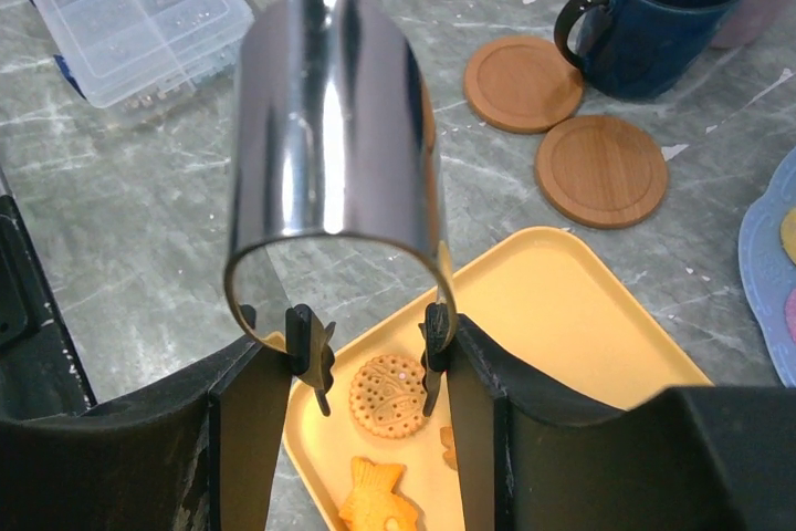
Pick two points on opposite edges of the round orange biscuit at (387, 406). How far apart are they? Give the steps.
Real size ≈ 4.9 cm
Edges: (384, 353), (390, 438)
Size in the image = sqrt((390 - 384)^2 + (438 - 353)^2) = 85 px
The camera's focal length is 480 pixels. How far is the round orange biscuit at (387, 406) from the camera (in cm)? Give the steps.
Depth = focal length * real size / size in the image = 480 * 4.9 / 85 = 27.7 cm
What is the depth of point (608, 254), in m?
0.318
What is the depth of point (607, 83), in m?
0.353
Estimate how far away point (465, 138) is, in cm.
35.6
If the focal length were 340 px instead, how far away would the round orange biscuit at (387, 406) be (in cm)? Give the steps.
Depth = focal length * real size / size in the image = 340 * 4.9 / 85 = 19.6 cm
